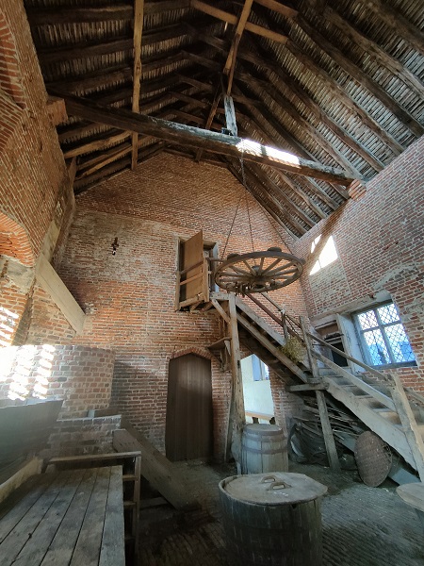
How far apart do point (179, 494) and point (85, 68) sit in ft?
24.4

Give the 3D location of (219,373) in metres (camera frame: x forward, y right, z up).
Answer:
(6.58, 0.19, -2.38)

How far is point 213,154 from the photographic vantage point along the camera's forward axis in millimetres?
9516

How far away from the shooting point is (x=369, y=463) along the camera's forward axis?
436 cm

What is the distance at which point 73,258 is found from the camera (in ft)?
20.8

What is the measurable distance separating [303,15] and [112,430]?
885 centimetres

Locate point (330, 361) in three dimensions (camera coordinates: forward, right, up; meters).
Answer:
(5.61, 2.67, -1.78)

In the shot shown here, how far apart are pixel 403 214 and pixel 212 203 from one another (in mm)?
5509

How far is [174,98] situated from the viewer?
7.24m

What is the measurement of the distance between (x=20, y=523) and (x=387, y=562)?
345cm

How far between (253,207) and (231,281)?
5.81 meters

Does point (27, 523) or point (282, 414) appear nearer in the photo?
point (27, 523)

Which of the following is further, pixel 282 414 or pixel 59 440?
pixel 282 414

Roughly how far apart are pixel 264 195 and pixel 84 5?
6770 mm

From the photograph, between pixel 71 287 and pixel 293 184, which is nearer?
pixel 71 287

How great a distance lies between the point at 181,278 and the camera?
7.11m

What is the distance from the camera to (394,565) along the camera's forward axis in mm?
2496

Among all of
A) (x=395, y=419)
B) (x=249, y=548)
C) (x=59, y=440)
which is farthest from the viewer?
(x=395, y=419)

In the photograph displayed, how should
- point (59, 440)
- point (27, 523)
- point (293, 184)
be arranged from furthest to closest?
1. point (293, 184)
2. point (59, 440)
3. point (27, 523)

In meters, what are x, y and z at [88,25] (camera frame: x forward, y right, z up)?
(4.20, -2.09, 4.34)

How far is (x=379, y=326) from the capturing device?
6.12 m

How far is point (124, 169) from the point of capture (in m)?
8.00

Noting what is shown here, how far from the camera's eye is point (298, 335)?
6.89 meters
